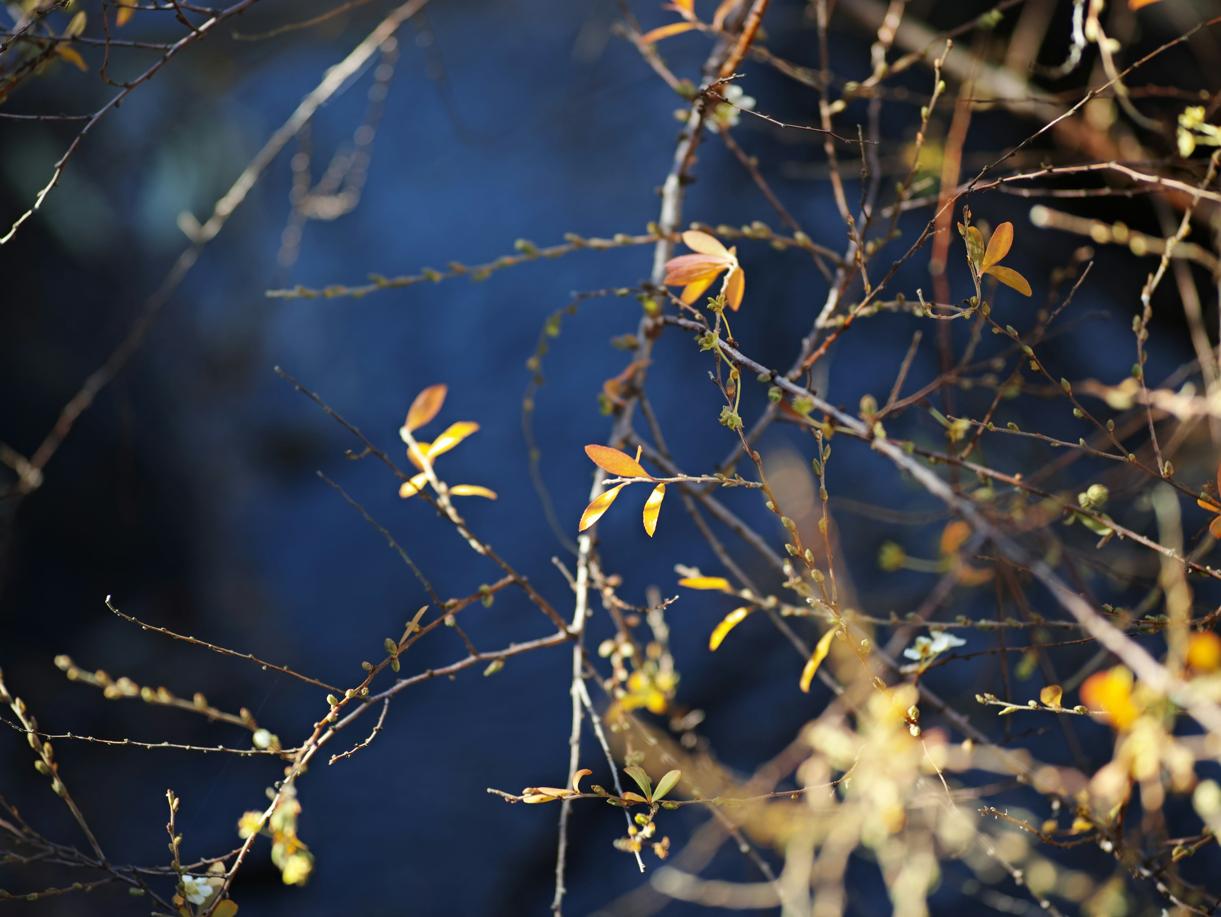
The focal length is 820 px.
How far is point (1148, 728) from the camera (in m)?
0.080
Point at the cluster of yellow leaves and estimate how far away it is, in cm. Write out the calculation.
Position in the image: (435, 447)
Edges: (420, 392), (451, 495)
Size in the image = √((451 - 420)² + (495 - 392)²) = 108 px
Real size ≈ 2.0 cm
Depth = focal length · real size / size in the image = 820 · 2.0 / 108 = 15.2 cm
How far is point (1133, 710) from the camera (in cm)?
8.0
